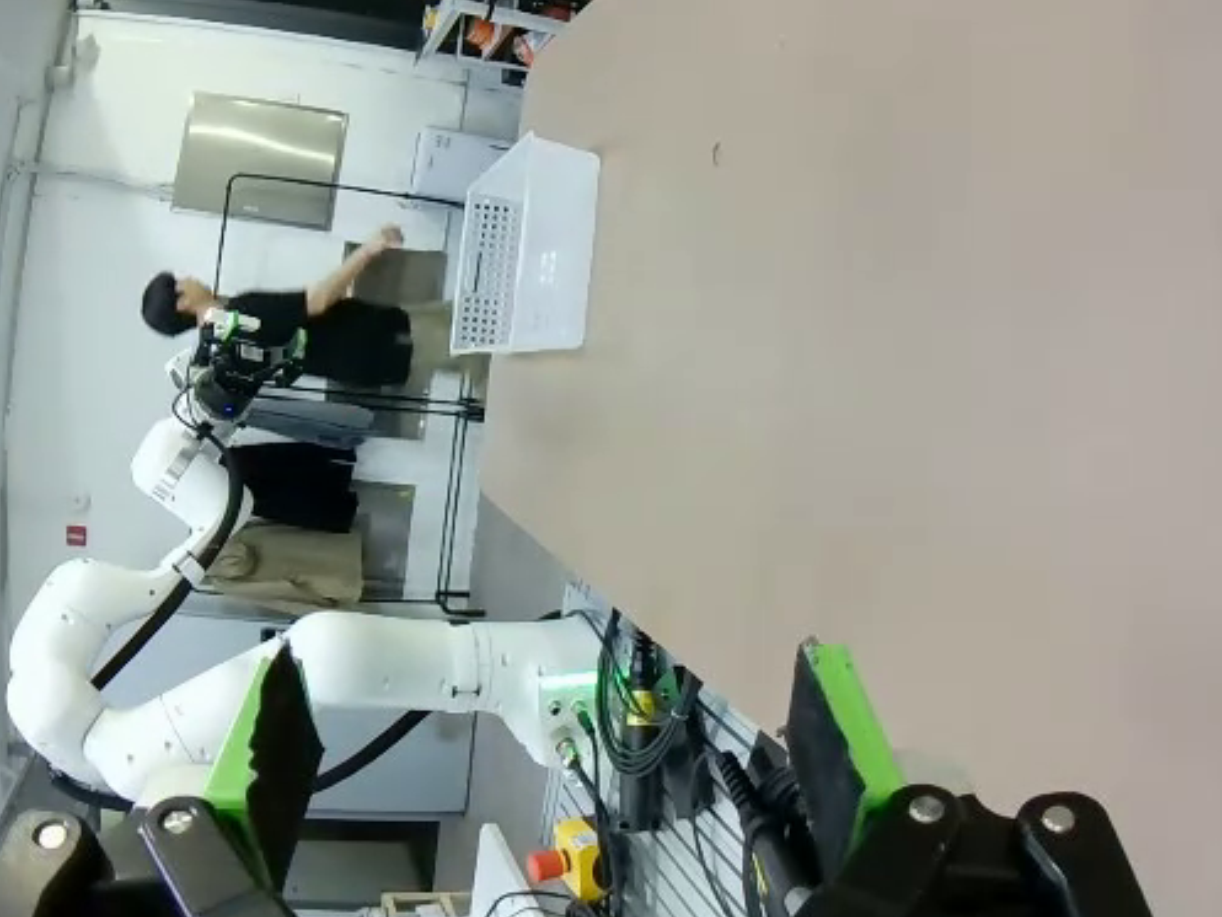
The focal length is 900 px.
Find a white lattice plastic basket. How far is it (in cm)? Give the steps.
Location: (524, 269)
Edge pixels: (517, 350), (536, 137)
Span in pixels = √((536 − 517)² + (350 − 137)²) = 214 px
Actual span ≈ 19.9 cm
Depth = focal length × actual span / span in pixels = 900 × 19.9 / 214 = 83.7 cm
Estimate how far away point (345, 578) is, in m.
3.856
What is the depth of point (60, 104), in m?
3.598
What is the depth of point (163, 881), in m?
0.085
